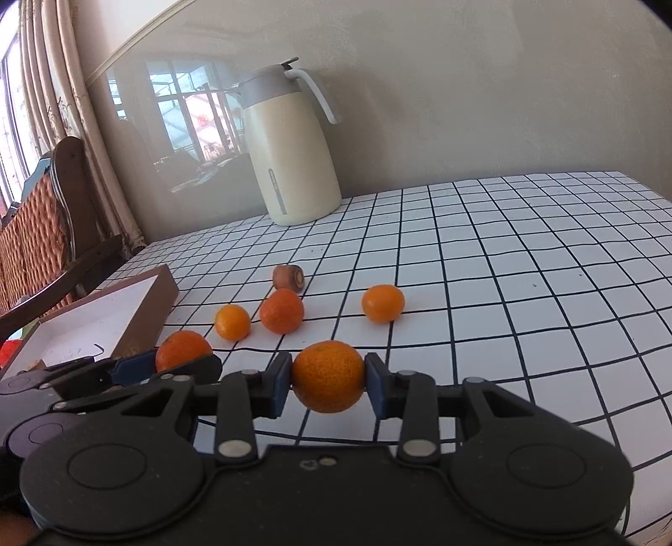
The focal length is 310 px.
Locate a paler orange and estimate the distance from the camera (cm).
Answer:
[329, 375], 12.1 cm

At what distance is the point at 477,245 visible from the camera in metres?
0.309

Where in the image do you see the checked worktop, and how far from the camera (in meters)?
(504, 261), 0.271 meters

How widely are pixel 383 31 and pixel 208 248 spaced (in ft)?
1.688

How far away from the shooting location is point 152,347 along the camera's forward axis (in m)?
0.304

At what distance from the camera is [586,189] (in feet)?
1.152

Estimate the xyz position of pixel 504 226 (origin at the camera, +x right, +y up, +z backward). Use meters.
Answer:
(0.210, 0.071, -0.328)

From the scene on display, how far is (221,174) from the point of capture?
64.2 centimetres

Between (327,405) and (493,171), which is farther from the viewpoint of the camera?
(493,171)

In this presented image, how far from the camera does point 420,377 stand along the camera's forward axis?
0.092 metres

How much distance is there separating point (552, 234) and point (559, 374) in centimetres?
20.4

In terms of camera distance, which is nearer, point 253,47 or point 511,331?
point 511,331

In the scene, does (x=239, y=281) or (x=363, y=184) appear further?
(x=363, y=184)

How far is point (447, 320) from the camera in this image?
0.229 meters

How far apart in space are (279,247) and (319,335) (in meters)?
0.227

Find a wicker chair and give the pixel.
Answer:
(38, 227)

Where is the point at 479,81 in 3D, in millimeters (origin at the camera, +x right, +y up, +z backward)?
(265, 360, -419)

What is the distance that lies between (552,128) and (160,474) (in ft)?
2.189

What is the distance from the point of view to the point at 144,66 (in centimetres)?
51.9

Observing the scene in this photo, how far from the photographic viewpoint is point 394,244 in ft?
1.193
